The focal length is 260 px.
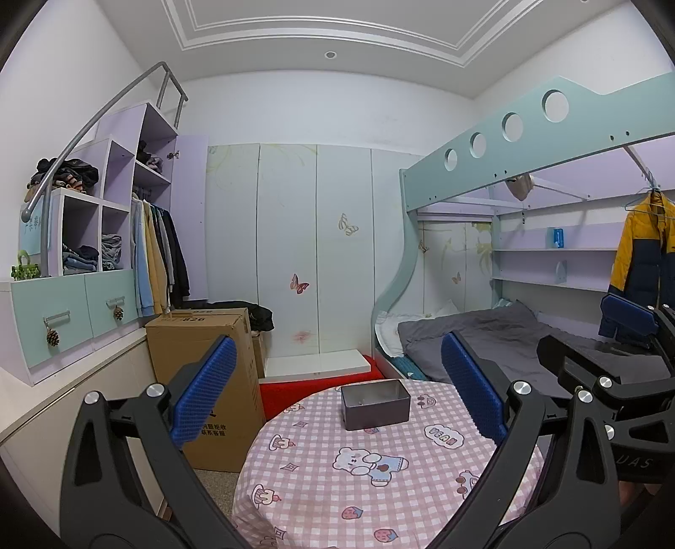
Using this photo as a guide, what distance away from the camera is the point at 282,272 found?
167.7cm

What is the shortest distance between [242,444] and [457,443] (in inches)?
39.68

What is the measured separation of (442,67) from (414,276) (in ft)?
5.77

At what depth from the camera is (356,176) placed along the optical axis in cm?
176.9

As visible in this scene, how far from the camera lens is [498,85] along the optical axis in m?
1.64

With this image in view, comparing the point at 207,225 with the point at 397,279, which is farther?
the point at 397,279

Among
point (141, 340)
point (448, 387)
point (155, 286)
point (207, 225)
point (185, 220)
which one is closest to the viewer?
point (448, 387)

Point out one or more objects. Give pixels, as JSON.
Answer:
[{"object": "pink checked cartoon cloth", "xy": [379, 486]}]

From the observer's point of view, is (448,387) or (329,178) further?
(329,178)

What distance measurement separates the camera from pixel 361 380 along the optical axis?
1.43 metres

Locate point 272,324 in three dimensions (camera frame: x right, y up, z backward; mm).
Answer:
(-417, -394, -1558)

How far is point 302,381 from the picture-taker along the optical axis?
137.7 centimetres

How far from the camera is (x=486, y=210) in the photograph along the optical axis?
194.2 centimetres

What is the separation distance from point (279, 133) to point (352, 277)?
44.99 inches

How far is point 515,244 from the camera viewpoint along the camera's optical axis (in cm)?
175.5

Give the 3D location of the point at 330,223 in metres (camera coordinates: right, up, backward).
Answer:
(-0.059, 0.246, -1.733)

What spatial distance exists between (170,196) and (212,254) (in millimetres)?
495

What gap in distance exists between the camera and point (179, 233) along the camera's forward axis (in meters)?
1.44
